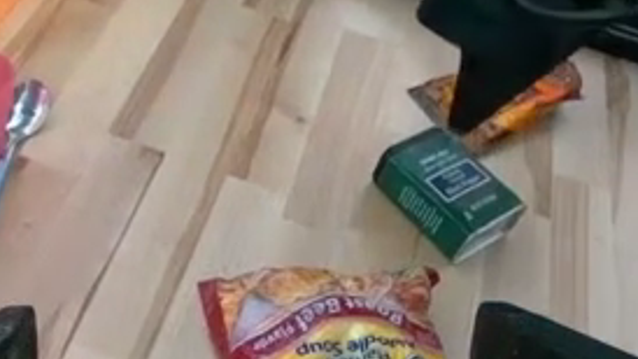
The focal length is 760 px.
Seen from the camera, the surface at (350, 71) lies at a depth of 611 mm.
Comparing how far the surface at (615, 320) and the surface at (483, 89) are from the camera, the farther is the surface at (615, 320).
The surface at (322, 117) appears at a camera distance of 568 mm.
Seen from the camera, the surface at (275, 150) lies at a depth of 534 mm.
The segment joining the surface at (350, 71) and the surface at (483, 89) has a length of 206 mm.
Between the surface at (287, 75) and the surface at (431, 213), the nearer to the camera turns out to be the surface at (431, 213).
